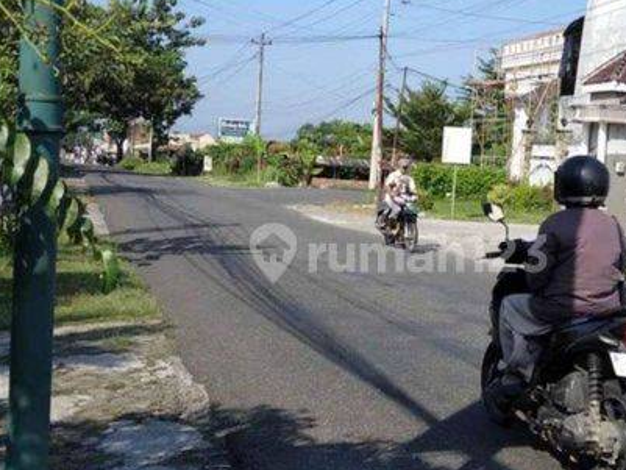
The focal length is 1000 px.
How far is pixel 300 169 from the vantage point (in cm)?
5898

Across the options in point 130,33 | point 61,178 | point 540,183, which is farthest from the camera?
point 540,183

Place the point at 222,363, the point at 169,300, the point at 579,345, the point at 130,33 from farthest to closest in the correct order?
the point at 169,300 > the point at 222,363 > the point at 579,345 > the point at 130,33

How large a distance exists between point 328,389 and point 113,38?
5.26 meters

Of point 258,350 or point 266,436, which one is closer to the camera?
point 266,436

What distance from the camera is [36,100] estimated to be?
2.58 m

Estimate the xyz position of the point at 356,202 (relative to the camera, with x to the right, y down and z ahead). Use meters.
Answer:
(1.79, -1.34, 40.71)

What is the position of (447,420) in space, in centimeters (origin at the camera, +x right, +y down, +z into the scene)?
(90, 125, 666)

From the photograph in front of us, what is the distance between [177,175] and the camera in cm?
7071

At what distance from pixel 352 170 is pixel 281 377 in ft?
178

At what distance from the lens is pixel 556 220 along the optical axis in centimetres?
567

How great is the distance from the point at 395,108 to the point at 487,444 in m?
56.6

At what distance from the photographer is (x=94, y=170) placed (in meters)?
70.4

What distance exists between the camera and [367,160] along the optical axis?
64.3m

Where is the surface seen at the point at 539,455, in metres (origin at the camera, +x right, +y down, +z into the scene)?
(1.37, 1.33, 5.92)

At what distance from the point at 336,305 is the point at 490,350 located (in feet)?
18.1

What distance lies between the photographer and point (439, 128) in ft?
199

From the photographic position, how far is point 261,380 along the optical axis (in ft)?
25.9

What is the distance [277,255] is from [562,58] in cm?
2482

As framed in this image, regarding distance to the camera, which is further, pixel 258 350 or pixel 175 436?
pixel 258 350

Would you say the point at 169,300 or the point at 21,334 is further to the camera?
the point at 169,300

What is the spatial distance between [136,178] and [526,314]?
2114 inches

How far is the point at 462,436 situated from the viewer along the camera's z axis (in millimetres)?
6283
